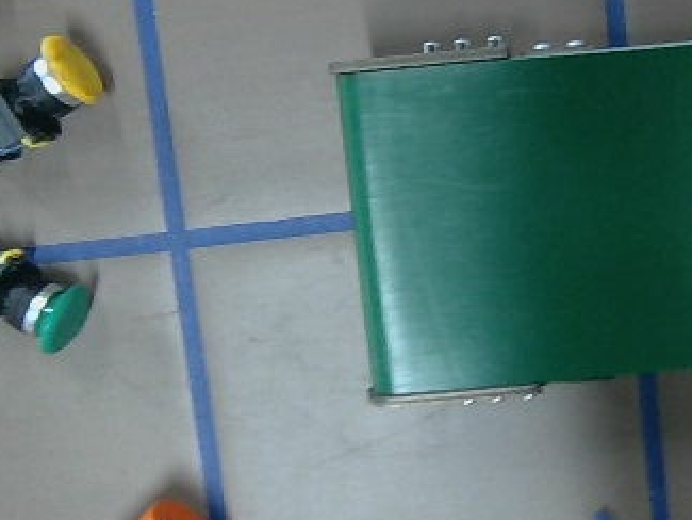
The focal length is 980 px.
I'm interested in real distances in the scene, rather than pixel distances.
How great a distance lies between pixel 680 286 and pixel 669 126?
73 millimetres

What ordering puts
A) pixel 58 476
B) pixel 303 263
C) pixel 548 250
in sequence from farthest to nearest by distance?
pixel 58 476 > pixel 303 263 > pixel 548 250

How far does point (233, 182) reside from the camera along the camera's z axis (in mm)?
526

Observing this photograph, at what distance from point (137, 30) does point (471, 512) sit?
0.310 meters

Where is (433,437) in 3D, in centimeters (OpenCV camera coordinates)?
(4.7, 9.6, 53.6)

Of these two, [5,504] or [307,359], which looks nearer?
[307,359]

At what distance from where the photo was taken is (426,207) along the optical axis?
44.2 cm

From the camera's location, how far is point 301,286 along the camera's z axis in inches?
20.92

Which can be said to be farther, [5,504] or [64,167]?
[5,504]

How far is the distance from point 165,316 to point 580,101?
0.252 m

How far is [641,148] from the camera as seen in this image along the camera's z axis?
0.424 metres

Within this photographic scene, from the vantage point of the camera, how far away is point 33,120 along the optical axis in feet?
1.680

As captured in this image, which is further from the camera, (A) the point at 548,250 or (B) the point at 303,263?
(B) the point at 303,263

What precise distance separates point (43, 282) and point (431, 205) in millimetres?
212

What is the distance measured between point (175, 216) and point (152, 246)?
0.067ft

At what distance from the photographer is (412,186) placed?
1.447ft

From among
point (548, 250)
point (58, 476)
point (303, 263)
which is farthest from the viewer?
point (58, 476)

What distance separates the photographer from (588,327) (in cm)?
44.1

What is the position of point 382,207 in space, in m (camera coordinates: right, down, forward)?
(0.016, -0.024, 0.445)

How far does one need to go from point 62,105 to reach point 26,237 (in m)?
0.080

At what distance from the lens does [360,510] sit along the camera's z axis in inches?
21.61

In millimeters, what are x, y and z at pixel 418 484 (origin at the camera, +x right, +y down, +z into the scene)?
(40, 122, 542)

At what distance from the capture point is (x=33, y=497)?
0.572m
